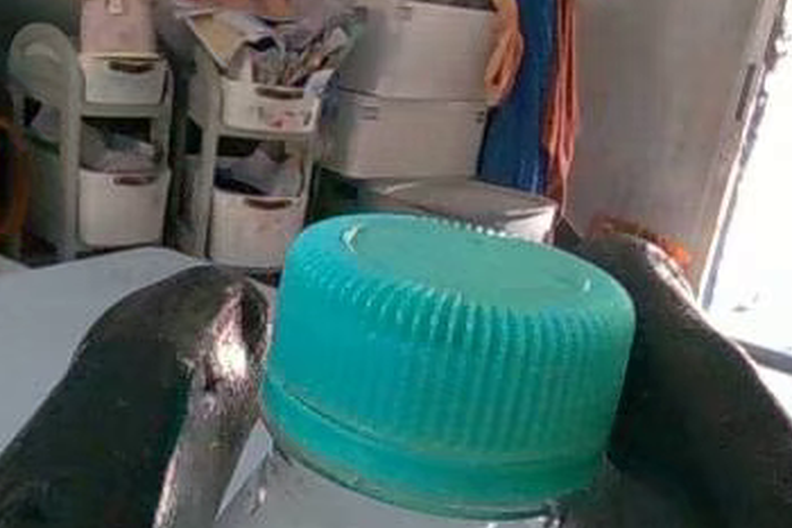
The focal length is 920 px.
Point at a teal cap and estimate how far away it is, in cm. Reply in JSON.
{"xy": [451, 352], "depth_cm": 6.7}
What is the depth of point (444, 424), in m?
0.068
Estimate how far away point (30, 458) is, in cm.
6.4
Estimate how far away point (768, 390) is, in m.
0.070
